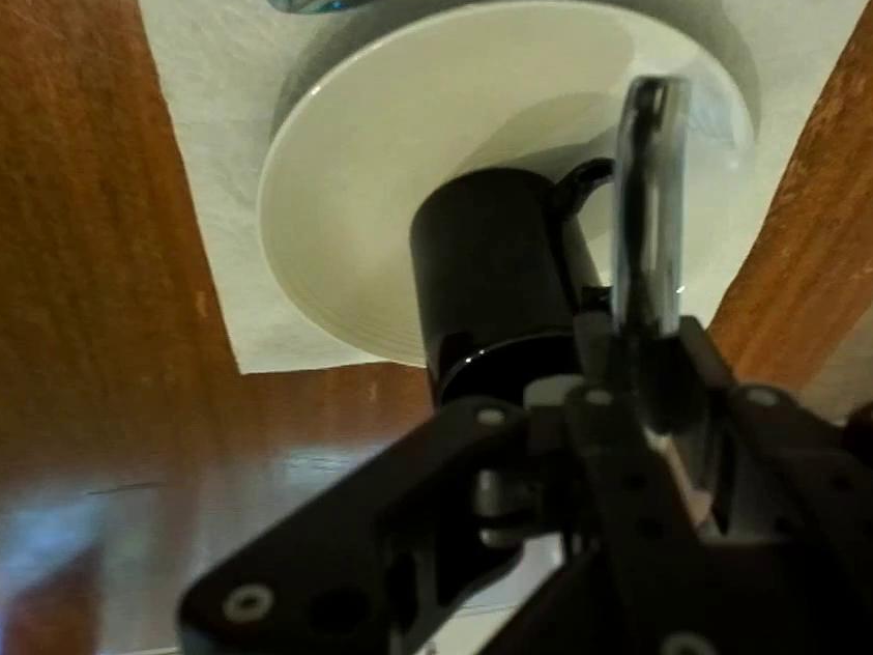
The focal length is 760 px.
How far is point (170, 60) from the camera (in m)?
0.278
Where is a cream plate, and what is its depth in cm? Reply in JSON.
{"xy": [487, 86], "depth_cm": 30.2}
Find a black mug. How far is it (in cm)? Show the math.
Pixel: (501, 259)
Edge pixels: (416, 293), (597, 277)
Size in pixels = √((597 − 416)² + (293 − 277)²) = 182 px
Actual size ≈ 7.7 cm
Depth = focal length × actual size ÷ size in pixels = 760 × 7.7 ÷ 182 = 32.2 cm
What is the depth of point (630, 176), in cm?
15.2
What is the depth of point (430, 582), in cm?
10.6
